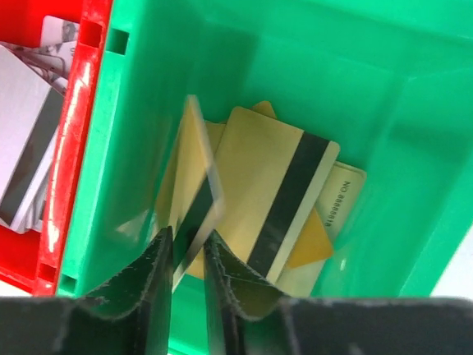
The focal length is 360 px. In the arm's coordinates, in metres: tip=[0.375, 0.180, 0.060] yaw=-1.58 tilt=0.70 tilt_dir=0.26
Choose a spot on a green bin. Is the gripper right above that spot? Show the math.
Green bin: at (296, 57)
Where the gripper would land: (187, 234)
Offset right in the image ≈ 0.041 m
Offset up in the image ≈ 0.075 m
Image right, in the arm's axes = (cos(yaw), sin(yaw)) = (cos(-1.58), sin(-1.58)) = (-0.009, -1.000)
Image up, in the arm's axes = (-sin(yaw), cos(yaw)) = (1.000, -0.009)
Move = offset right * image right + offset up * image up = 0.041 * (-0.009, -1.000) + 0.075 * (1.000, -0.009) = (0.075, -0.042) m
Goal = tip + move = (0.375, 0.180) + (0.075, -0.042) = (0.450, 0.138) m
Distance to move = sqrt(0.075^2 + (-0.042)^2) = 0.086 m
Lined up (within 0.02 m)? 0.086 >= 0.02, so no
